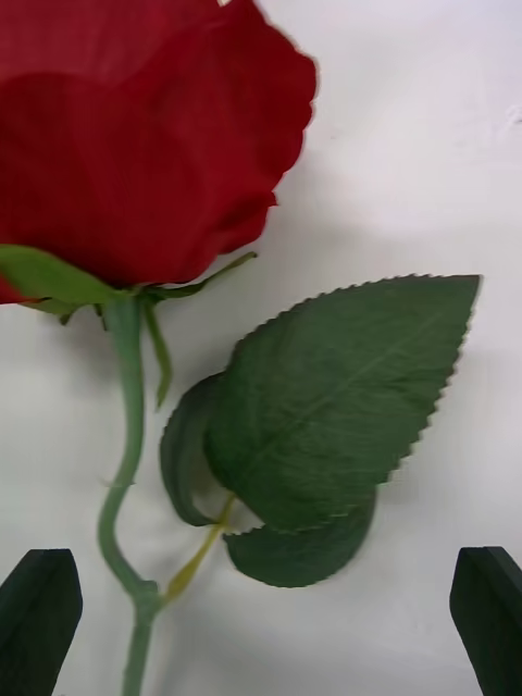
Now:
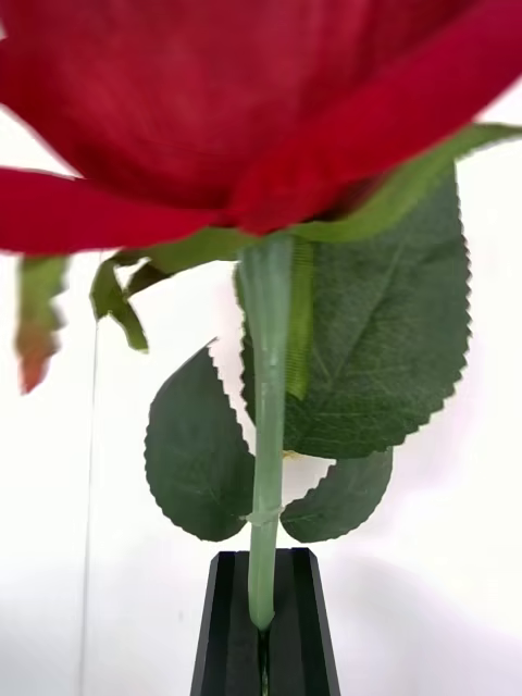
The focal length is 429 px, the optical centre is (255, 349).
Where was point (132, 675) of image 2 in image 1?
out of view
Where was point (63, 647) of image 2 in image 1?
out of view
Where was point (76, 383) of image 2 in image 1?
out of view
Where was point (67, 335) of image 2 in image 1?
out of view
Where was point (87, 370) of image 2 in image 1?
out of view
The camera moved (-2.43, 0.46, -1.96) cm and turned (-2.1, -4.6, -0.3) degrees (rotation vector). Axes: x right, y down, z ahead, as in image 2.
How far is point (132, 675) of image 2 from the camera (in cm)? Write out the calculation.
In image 1: out of view, so can't triangulate
Depth by eye ≈ 17.7 cm
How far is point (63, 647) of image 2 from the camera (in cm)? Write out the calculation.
In image 1: out of view, so can't triangulate
Depth by eye ≈ 18.3 cm
